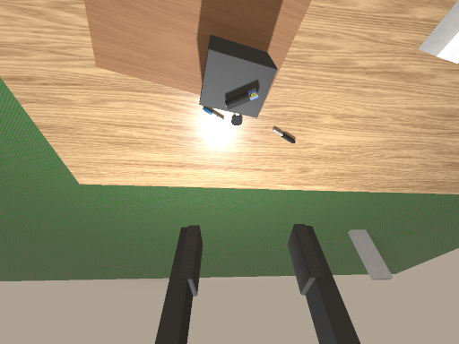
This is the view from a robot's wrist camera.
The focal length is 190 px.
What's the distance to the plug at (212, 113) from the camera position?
Approximately 15.6 in
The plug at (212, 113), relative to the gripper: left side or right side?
Left
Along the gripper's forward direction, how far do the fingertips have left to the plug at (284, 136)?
Approximately 12.9 in
